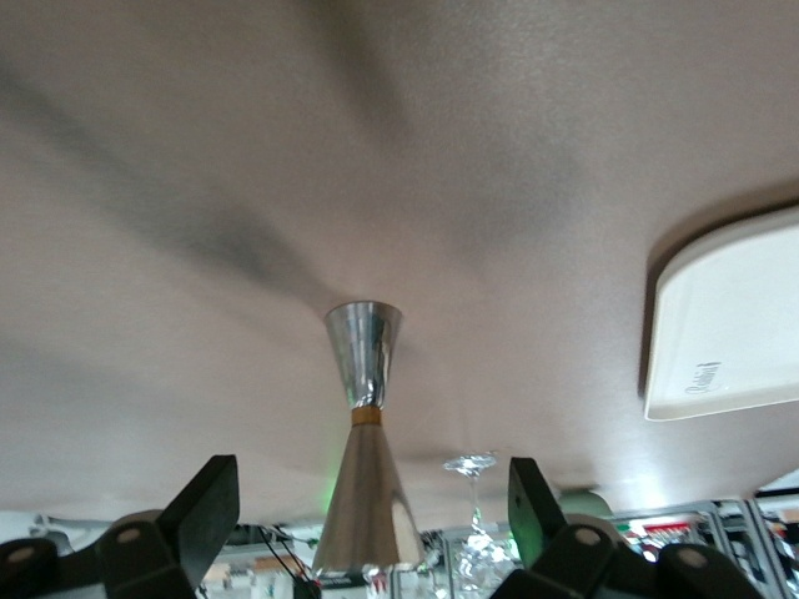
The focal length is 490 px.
1. Relative to the gripper's current aim, how far over and up or down is the shiny metal cone at <370, 533>?
Left by 2 millimetres, down by 27 millimetres
2. Quick one: depth of the shiny metal cone at <370, 533>?
184 millimetres
